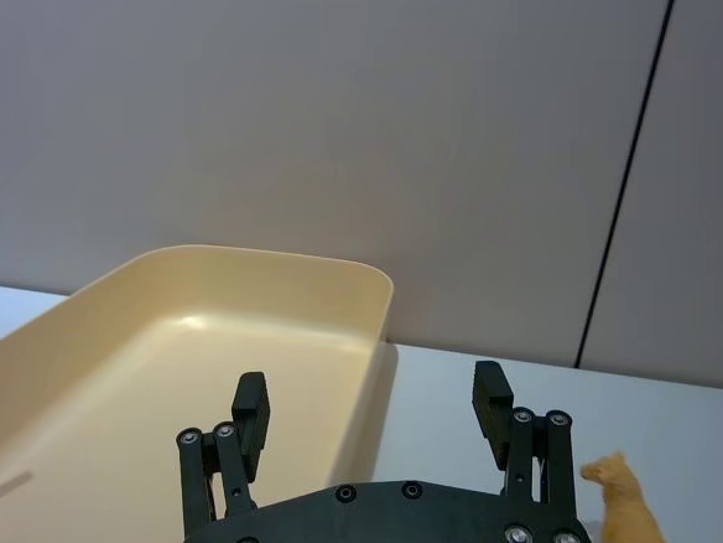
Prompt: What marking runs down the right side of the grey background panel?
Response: A thin, dark, slightly slanted line runs down it.

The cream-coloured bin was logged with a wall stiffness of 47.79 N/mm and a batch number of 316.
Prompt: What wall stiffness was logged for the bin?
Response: 47.79 N/mm

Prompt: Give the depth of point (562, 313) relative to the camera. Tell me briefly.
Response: I'd say 433 millimeters.

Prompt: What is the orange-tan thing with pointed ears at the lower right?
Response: A toy animal figure

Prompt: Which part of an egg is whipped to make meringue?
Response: The egg white

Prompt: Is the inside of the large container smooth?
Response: Yes, it looks smooth.

